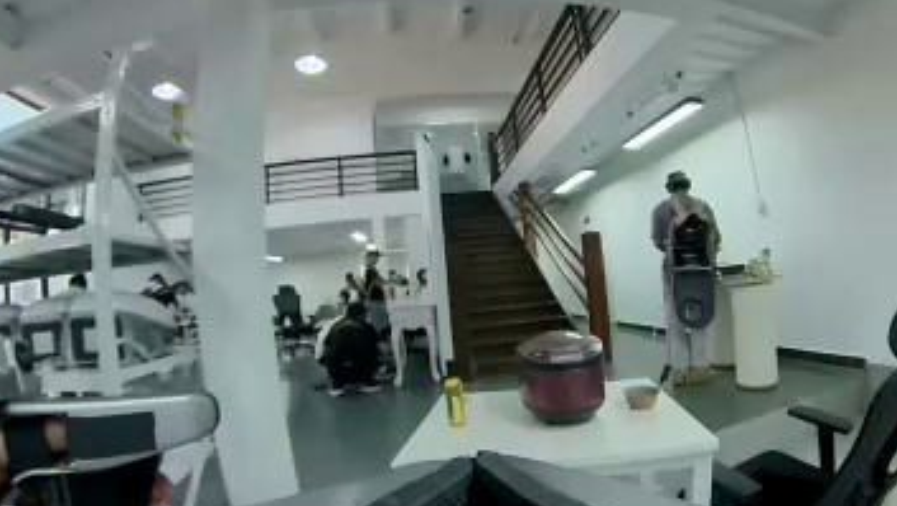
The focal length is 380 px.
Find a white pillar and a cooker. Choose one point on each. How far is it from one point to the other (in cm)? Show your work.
White pillar: at (235, 270), depth ≈ 132.0 cm
Cooker: at (560, 375), depth ≈ 98.5 cm
Offset across the image ≈ 117.6 cm
Depth offset = 132.0 - 98.5 = 33.5 cm
Straight-line distance = √(offset across the image² + depth offset²) = √(117.6² + 33.5²) = 122.3 cm
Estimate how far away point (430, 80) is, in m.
7.607
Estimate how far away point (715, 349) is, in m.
2.898
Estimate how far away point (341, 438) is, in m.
2.383
